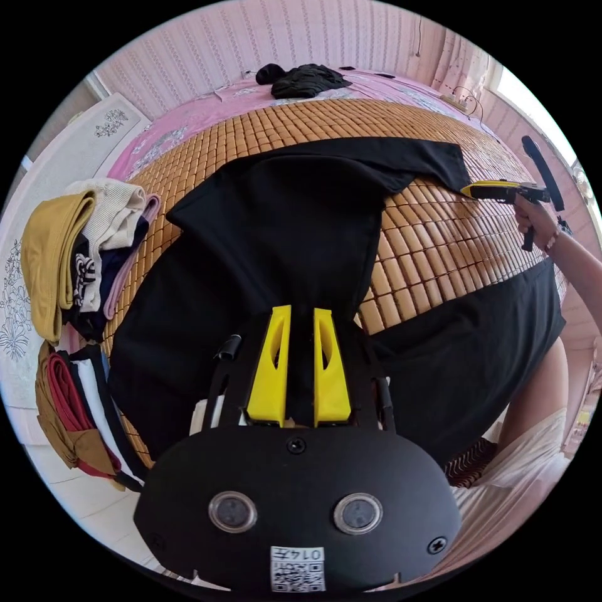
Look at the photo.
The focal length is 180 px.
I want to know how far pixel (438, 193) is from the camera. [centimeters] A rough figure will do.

Estimated at 24 cm.

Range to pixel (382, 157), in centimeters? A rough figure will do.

Pixel (382, 157) sits about 24 cm away.

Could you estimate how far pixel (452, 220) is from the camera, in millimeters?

I'd estimate 223 mm.

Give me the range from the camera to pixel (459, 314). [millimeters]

Roughly 187 mm.

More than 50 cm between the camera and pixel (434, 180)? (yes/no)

No.

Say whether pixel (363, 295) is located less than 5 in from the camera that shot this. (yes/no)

No.

